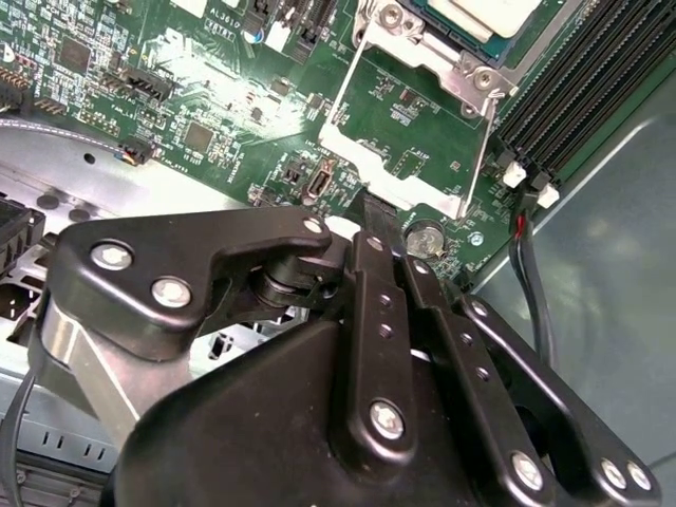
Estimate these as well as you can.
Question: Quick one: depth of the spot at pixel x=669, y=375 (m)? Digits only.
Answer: 0.128

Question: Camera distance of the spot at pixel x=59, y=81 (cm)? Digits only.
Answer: 18.1

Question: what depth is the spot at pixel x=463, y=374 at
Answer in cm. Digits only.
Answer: 8.3

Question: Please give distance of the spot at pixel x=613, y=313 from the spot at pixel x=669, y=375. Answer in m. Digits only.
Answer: 0.030

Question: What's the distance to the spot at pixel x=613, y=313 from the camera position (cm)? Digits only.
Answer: 15.3

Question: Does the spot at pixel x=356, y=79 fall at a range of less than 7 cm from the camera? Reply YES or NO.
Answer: NO

